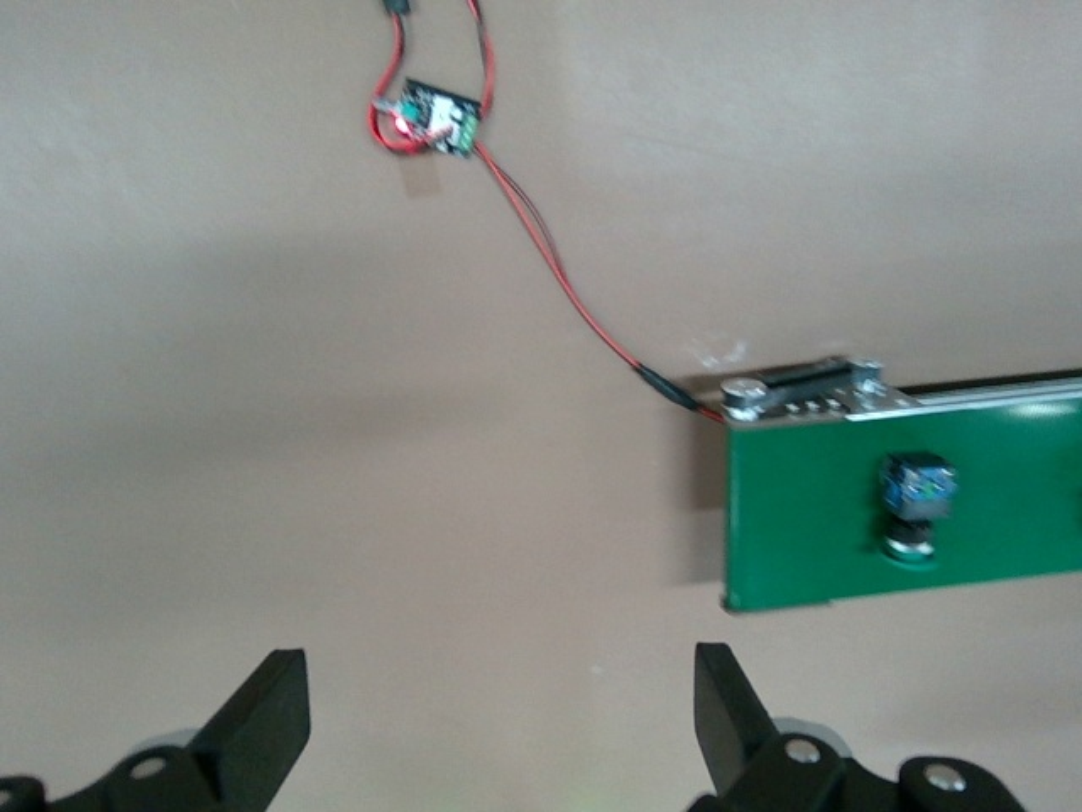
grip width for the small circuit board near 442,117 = 29 mm
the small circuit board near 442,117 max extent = 51 mm
